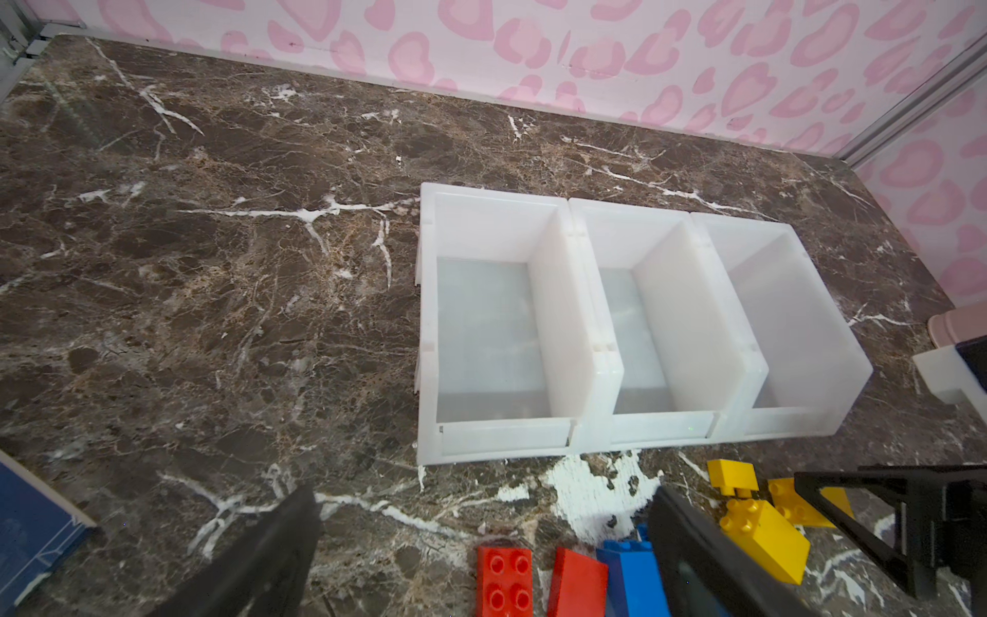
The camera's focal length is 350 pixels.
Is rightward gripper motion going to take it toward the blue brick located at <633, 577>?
Yes
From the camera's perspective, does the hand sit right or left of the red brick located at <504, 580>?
Left
